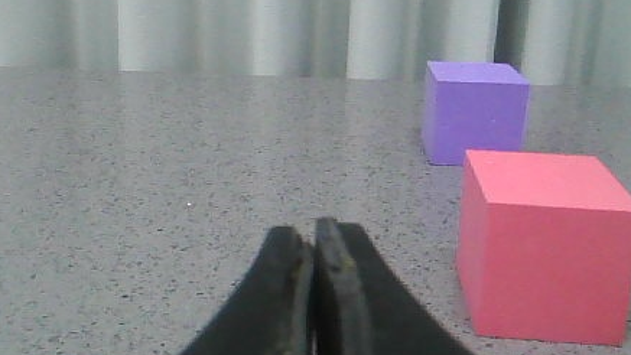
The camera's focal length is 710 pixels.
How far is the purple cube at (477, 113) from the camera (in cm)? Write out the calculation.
Physical span ≈ 6.8 cm
Opposite edges: (424, 112), (525, 115)
Span in pixels = √((525 - 424)² + (115 - 112)²) = 101 px
Depth = focal length × physical span / span in pixels = 710 × 6.8 / 101 = 47.8 cm
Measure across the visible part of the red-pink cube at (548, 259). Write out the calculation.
Physical span ≈ 8.2 cm
Opposite edges: (542, 340), (556, 154)
Span in pixels = √((556 - 542)² + (340 - 154)²) = 187 px
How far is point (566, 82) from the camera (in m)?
0.730
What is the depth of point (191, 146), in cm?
50.9
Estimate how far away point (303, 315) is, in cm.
9.7
